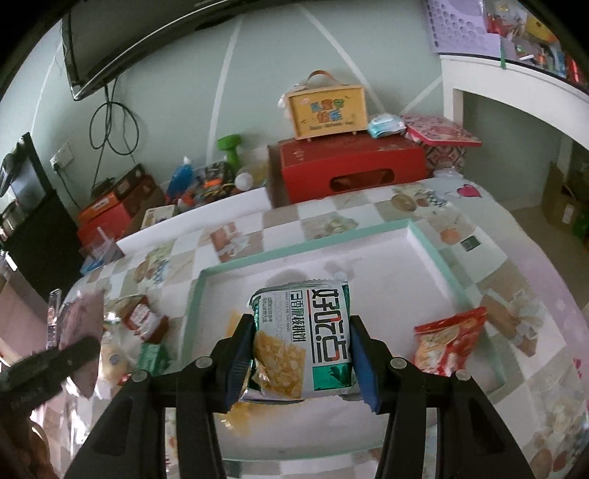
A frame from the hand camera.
**Question:** Give your best guess for how wide the green-and-white cracker pack is. Tell me briefly.
**Answer:** Somewhere near 45 mm.

**Question:** Which one is deeper in the image, the red chip bag or the teal-rimmed white tray? Answer in a sentence.
**Answer:** It would be the teal-rimmed white tray.

**Question:** Say the depth of the green-and-white cracker pack. Answer in a sentence.
**Answer:** Its depth is about 96 mm.

